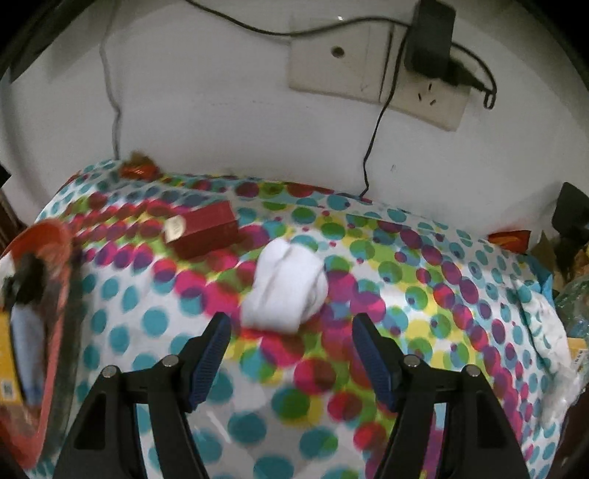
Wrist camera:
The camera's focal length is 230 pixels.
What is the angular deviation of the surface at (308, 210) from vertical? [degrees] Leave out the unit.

90

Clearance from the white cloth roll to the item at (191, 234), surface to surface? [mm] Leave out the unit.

50

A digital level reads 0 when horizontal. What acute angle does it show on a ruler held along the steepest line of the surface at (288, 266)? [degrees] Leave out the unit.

10

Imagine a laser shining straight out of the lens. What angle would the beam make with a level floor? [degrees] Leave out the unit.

48

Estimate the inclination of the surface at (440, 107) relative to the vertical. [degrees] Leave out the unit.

2

